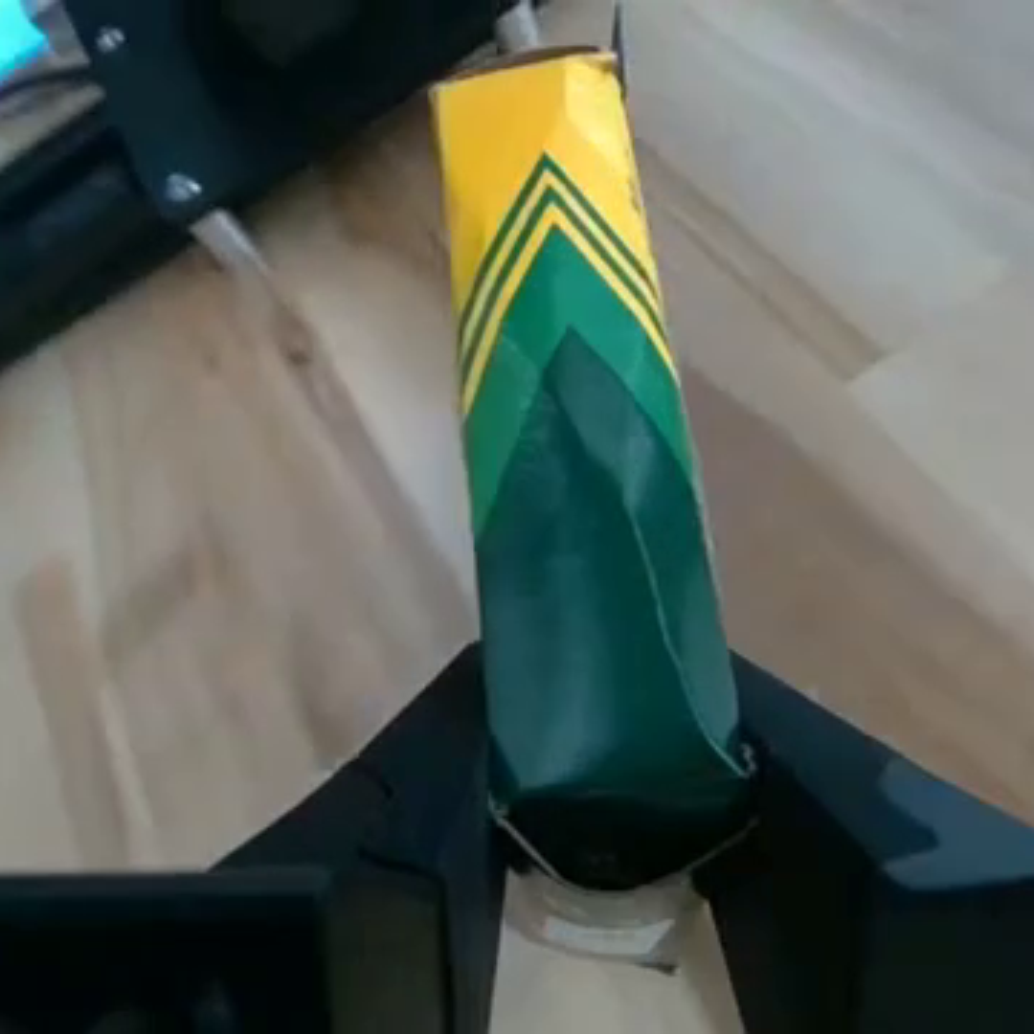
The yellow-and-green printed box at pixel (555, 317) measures 2.1 cm across.
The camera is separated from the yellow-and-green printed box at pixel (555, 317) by 9.2 cm.
